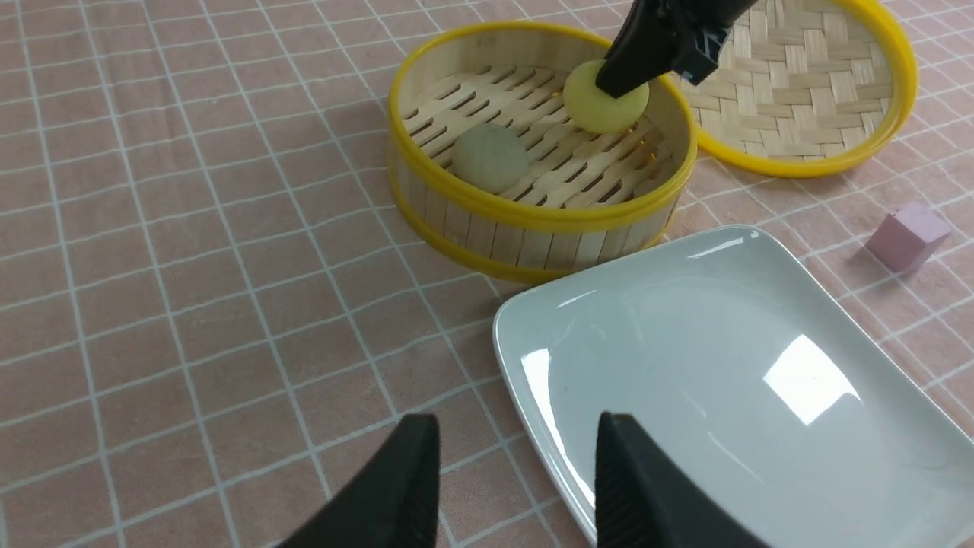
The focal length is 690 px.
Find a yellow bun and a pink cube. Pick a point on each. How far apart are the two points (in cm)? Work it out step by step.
Yellow bun: at (603, 115), depth ≈ 48.8 cm
Pink cube: at (911, 234), depth ≈ 48.9 cm
Gap in the image plane ≈ 23.3 cm
Depth gap = 48.9 − 48.8 = 0.1 cm
Total distance = √(gap in the image plane² + depth gap²) = √(23.3² + 0.1²) = 23.3 cm
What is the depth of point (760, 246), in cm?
47.6
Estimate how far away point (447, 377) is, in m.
0.41
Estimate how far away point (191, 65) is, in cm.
56.0
